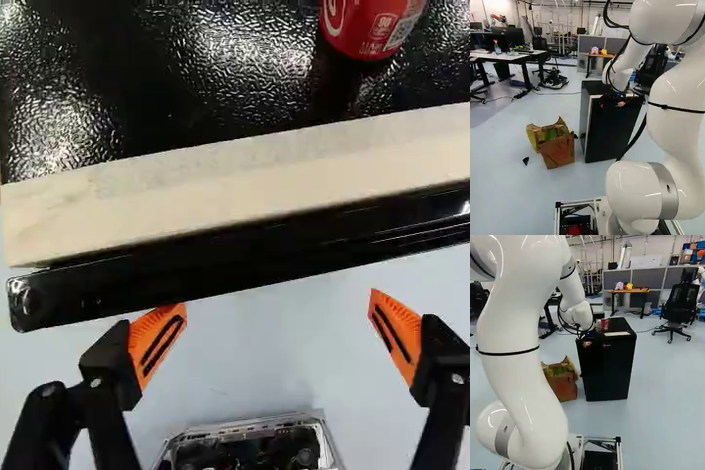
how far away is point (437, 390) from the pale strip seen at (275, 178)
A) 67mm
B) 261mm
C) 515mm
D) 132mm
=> D
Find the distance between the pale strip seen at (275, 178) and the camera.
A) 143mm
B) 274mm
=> A
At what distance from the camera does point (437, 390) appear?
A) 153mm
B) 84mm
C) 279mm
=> B
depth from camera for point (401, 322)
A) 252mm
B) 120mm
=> B
